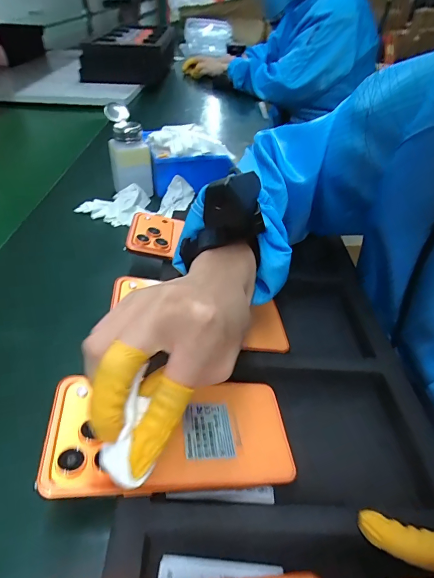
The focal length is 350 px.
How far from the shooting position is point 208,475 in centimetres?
22.3

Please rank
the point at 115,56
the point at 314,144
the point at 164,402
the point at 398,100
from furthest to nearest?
1. the point at 115,56
2. the point at 314,144
3. the point at 398,100
4. the point at 164,402

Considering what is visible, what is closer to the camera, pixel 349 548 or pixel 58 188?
pixel 349 548

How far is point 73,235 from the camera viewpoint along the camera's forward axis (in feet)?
1.513

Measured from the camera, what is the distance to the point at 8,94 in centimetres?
87.2

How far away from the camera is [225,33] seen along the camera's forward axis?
1245mm

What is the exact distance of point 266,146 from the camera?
334 mm

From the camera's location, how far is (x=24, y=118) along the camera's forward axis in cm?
85.6

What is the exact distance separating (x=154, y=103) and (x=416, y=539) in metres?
1.108

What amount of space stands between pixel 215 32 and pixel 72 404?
54.93 inches

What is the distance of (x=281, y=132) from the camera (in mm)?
369

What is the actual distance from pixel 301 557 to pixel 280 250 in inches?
8.14

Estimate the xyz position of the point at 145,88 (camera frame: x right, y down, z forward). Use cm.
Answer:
(-19.8, -56.0, 97.5)

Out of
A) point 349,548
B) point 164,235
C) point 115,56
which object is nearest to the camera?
point 349,548

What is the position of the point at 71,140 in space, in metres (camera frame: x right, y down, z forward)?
(-0.415, -0.423, 0.998)

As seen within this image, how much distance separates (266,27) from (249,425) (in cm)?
185.9

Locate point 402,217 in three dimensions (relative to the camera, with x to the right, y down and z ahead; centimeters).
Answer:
(15.3, -5.9, 28.9)

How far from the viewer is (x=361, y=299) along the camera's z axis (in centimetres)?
37.7

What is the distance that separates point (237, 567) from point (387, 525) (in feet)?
0.296

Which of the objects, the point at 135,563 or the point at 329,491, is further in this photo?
the point at 329,491

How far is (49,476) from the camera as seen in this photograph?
0.199 meters

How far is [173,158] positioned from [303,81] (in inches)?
24.26

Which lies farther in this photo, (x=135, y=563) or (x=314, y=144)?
(x=314, y=144)
